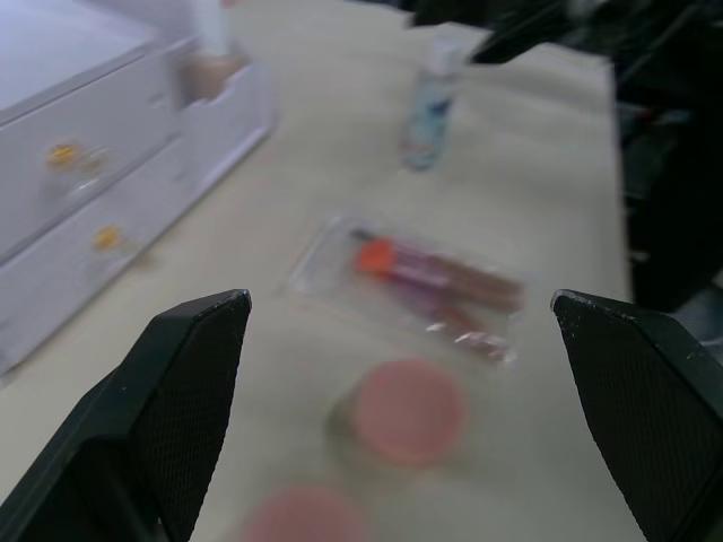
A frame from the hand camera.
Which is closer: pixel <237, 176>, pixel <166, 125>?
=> Pixel <166, 125>
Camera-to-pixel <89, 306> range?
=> 0.264 m
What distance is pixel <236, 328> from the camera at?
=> 0.091 m
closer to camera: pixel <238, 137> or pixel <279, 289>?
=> Pixel <279, 289>
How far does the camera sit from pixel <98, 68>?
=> 0.214 m
